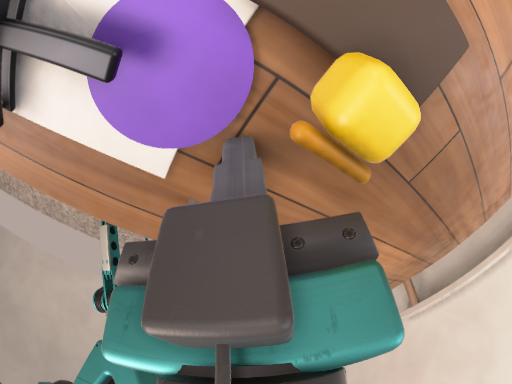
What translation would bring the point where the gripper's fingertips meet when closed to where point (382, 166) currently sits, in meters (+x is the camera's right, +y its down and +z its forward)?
(0.121, 0.005, 0.014)

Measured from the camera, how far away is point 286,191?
7.26 inches

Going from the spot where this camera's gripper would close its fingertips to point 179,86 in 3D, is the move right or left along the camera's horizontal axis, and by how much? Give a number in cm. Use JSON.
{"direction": "left", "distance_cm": 3.5}

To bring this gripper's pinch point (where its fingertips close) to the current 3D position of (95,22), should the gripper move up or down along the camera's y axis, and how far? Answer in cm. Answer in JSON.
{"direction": "up", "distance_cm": 7.3}

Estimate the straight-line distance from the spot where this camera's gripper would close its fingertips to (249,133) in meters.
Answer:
0.017

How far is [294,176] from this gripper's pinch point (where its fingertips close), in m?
0.047

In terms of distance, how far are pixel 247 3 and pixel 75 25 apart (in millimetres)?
107

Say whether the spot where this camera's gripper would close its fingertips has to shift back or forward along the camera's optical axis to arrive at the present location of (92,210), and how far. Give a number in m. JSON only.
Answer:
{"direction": "forward", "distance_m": 0.033}

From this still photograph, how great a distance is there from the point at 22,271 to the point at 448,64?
3.233 meters

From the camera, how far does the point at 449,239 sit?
0.295 m

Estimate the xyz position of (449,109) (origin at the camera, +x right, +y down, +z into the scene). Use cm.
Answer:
(16.7, -7.1, 12.8)

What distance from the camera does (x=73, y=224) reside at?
1.373m

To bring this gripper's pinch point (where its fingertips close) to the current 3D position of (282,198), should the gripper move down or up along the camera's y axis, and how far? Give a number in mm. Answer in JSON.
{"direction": "down", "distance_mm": 33}

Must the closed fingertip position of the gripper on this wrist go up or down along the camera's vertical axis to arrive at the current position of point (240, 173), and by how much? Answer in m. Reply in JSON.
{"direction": "down", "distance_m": 0.018}

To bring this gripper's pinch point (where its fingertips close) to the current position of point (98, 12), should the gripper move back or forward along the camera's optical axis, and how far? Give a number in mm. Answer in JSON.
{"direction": "back", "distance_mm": 82}

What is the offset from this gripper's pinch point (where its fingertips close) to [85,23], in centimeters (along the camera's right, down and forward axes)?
(-9.2, -7.4, -8.0)

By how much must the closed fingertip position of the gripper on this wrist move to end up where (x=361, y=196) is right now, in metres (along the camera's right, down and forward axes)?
(0.112, 0.032, 0.039)

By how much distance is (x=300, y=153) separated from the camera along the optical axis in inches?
6.23

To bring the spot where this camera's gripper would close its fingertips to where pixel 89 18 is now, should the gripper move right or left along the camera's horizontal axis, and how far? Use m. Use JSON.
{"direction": "left", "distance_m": 0.088}
